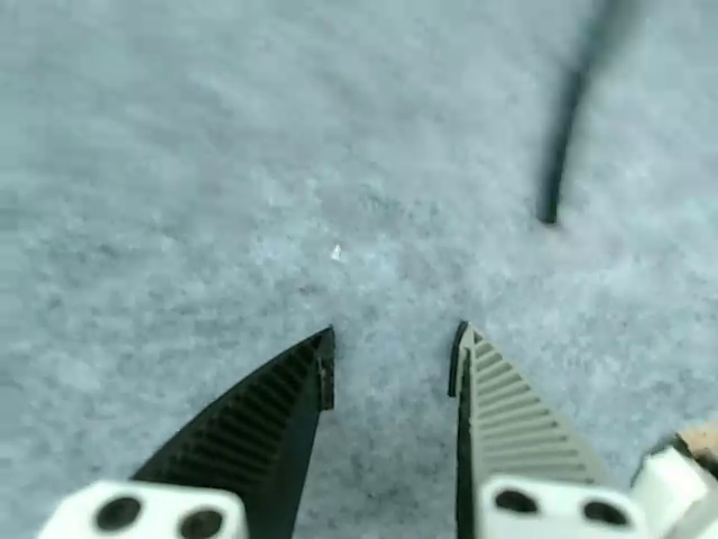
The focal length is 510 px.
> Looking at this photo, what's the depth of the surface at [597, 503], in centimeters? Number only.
7.5
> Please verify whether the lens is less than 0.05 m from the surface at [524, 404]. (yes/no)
no
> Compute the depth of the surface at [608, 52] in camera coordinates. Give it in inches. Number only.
3.6
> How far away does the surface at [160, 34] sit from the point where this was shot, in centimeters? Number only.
7.5
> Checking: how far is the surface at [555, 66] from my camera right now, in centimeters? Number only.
9.0
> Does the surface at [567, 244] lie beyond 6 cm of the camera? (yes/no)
yes
